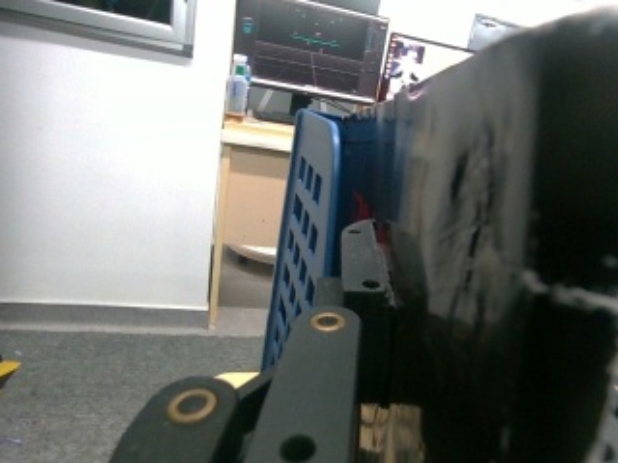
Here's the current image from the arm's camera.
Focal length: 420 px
the spot at pixel <275, 49> vs the spot at pixel <172, 112> farther	the spot at pixel <275, 49>
distance from camera to the spot at pixel <279, 35>	167 cm
viewer distance to the spot at pixel <24, 54>	119 cm
